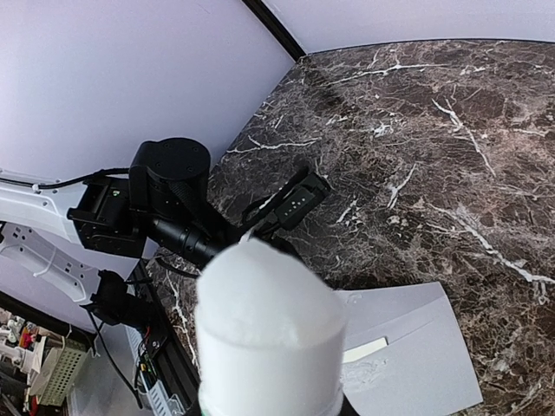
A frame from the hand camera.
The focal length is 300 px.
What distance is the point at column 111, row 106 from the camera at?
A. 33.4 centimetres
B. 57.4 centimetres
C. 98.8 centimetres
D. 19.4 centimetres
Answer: B.
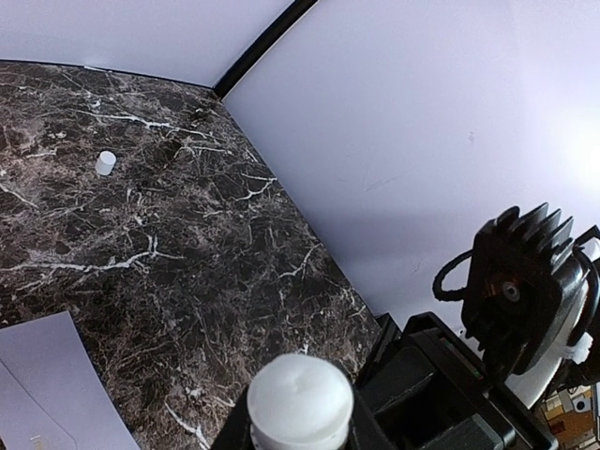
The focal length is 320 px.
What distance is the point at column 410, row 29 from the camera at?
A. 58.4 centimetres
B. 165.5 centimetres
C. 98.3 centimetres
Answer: A.
